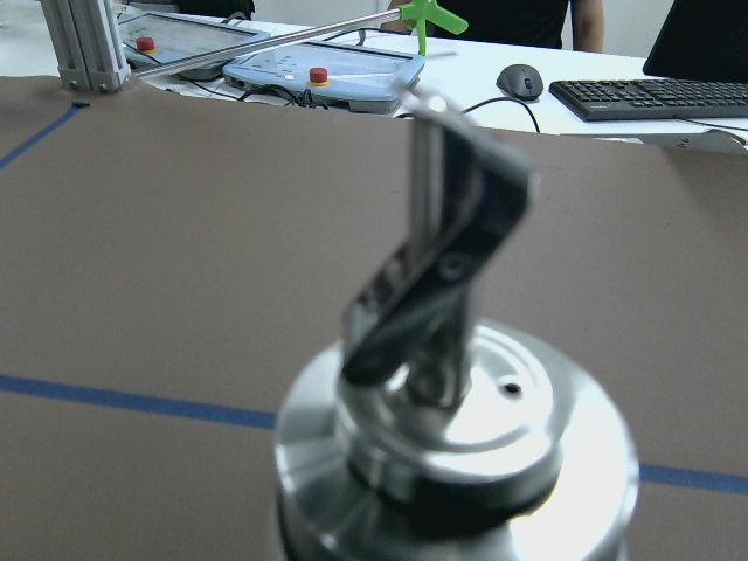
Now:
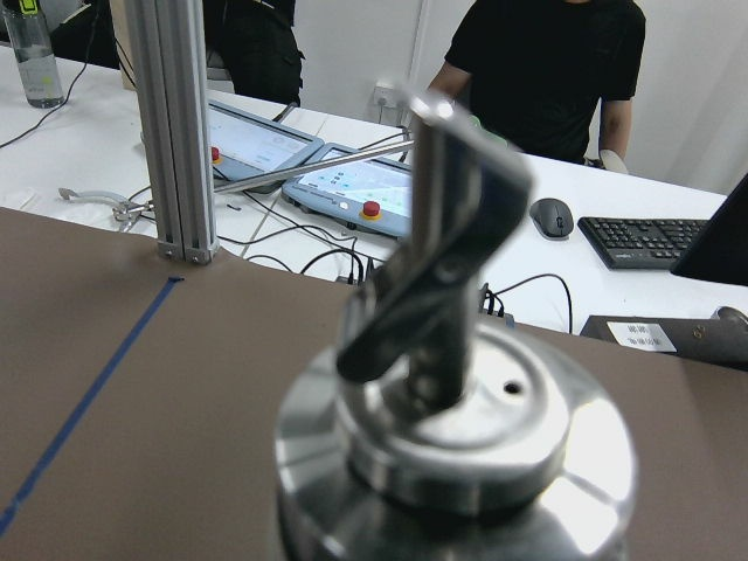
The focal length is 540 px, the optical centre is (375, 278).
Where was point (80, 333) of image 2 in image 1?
out of view
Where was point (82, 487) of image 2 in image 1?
out of view
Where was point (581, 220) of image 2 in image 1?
[552, 84]
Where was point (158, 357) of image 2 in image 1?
[50, 162]
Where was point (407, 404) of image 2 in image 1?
moved
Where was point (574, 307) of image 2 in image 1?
hidden
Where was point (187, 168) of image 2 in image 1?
out of view
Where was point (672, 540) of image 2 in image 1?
[664, 282]
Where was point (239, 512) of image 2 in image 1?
[127, 275]
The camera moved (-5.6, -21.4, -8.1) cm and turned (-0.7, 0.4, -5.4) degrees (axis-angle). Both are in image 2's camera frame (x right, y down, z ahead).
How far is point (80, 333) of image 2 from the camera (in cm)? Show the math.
In image 1: out of view, so can't triangulate
Depth ≈ 55.9 cm
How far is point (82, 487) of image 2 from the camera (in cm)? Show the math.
In image 1: out of view, so can't triangulate
Depth ≈ 44.0 cm
